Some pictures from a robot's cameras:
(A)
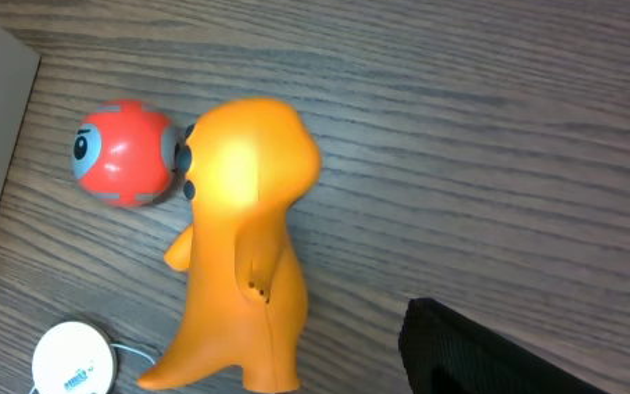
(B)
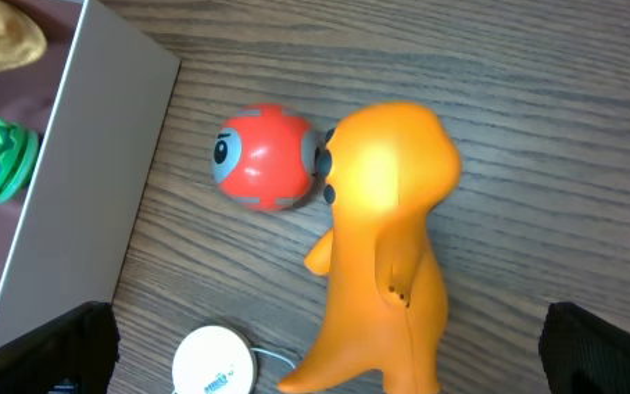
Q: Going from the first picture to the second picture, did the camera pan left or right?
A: left
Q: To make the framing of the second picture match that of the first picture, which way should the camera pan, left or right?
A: right
